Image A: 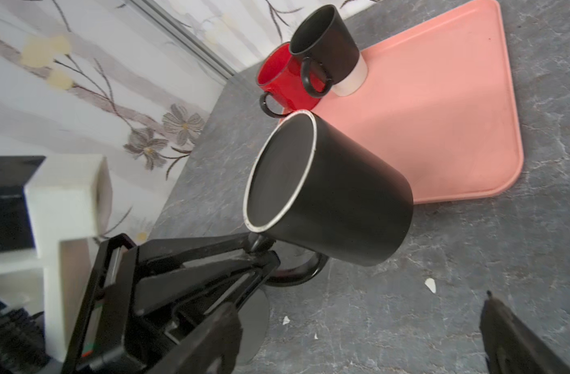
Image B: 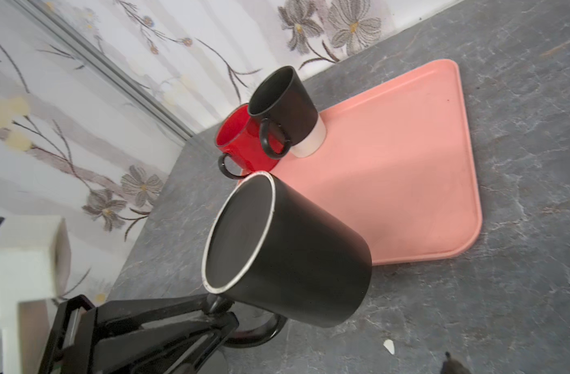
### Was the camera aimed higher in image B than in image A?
Yes.

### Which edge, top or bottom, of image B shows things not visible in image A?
Top.

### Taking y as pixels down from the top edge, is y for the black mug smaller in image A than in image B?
Yes.

